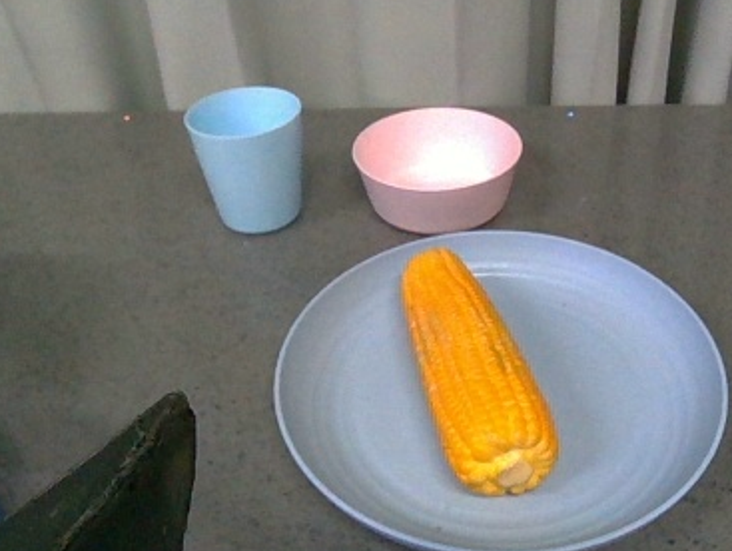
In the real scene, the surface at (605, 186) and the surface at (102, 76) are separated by 46.3 centimetres, point to point.
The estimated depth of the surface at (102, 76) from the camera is 74.5 centimetres.
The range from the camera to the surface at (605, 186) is 59.5 centimetres.
